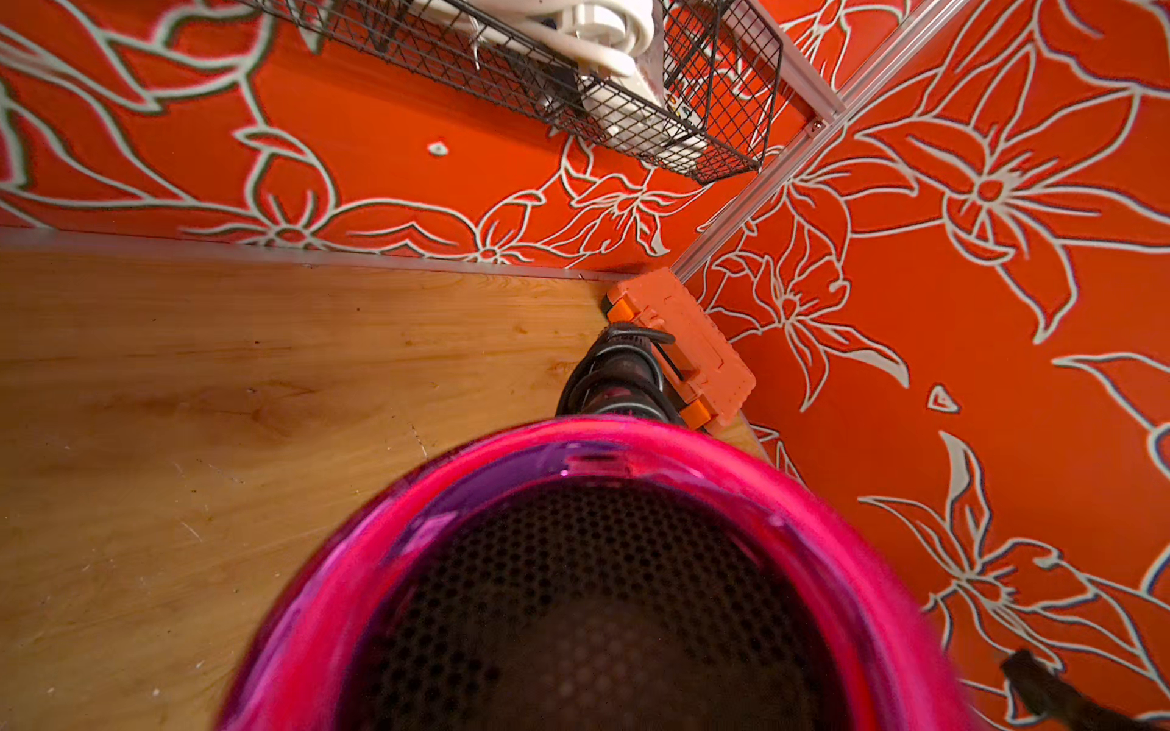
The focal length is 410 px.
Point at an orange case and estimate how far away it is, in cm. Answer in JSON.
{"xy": [704, 369], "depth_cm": 65.6}
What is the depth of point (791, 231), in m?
0.755
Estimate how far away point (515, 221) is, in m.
0.555
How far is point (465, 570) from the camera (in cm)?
6.5
